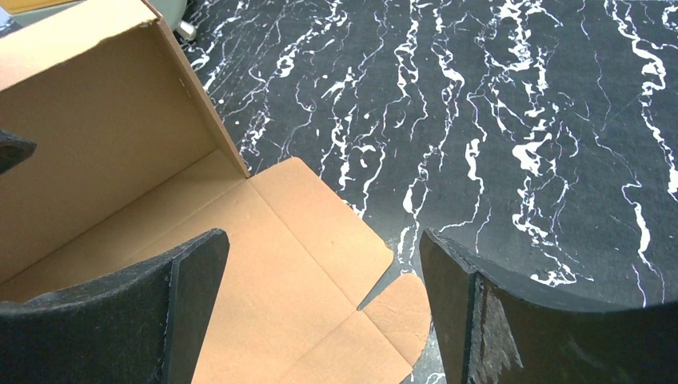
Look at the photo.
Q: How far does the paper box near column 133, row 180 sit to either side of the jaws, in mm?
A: Compared with the fingertips, the paper box near column 133, row 180 sits off to the side by 197 millimeters to the left.
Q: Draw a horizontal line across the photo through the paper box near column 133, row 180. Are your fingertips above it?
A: No.
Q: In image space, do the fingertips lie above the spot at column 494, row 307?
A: Yes.
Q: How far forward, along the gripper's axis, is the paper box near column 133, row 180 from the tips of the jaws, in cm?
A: The forward offset of the paper box near column 133, row 180 from the gripper's fingertips along the approach axis is 15.3 centimeters.
